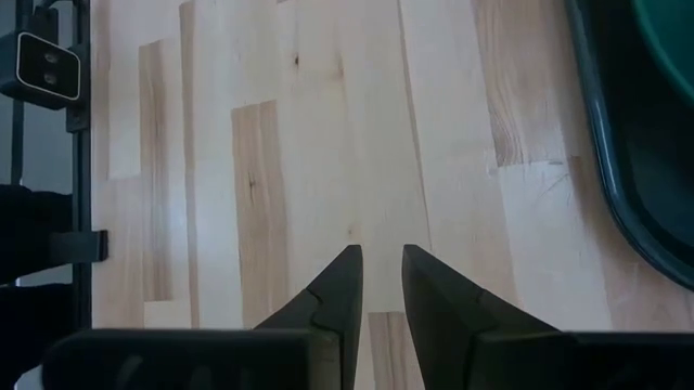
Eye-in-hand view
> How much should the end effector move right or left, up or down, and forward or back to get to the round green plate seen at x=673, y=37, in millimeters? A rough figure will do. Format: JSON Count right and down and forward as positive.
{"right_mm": 151, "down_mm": -69, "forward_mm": 96}
